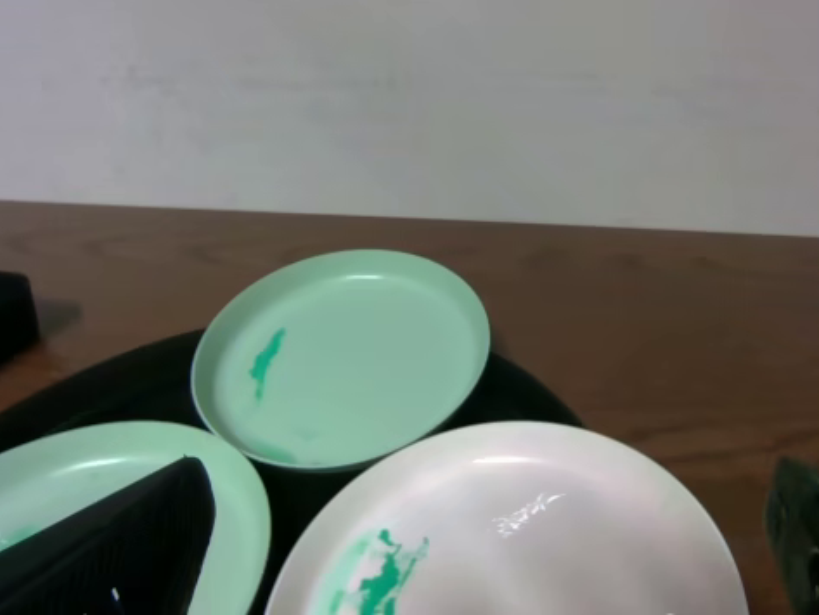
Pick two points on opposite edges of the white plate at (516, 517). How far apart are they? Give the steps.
Physical span ≈ 17.6 cm
Edge pixels: (315, 518), (709, 518)
Span in pixels = 709 − 315 = 394 px
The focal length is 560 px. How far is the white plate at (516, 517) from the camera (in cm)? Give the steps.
Depth = focal length × physical span / span in pixels = 560 × 17.6 / 394 = 25.0 cm
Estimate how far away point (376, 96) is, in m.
0.56
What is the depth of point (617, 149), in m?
0.56
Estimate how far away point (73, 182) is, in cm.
63.8
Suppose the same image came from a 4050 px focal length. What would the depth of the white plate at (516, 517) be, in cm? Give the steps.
Depth = focal length × physical span / span in pixels = 4050 × 17.6 / 394 = 180.9 cm
